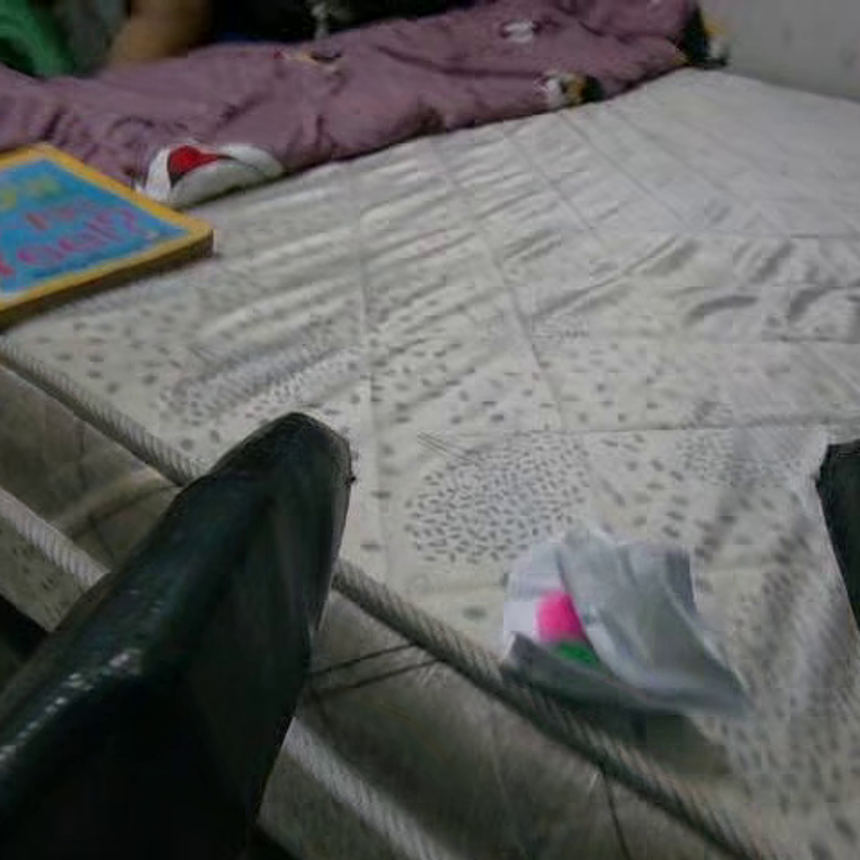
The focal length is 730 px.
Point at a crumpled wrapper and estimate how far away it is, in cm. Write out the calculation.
Position in the image: (620, 620)
Endpoints: (613, 705), (643, 543)
Span in pixels = √((643 - 613)² + (705 - 543)²) = 165 px
Real span ≈ 5.5 cm
Depth = focal length × real span / span in pixels = 730 × 5.5 / 165 = 24.3 cm
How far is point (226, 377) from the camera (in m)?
0.39
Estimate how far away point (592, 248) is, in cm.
59.2
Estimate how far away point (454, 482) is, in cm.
33.8
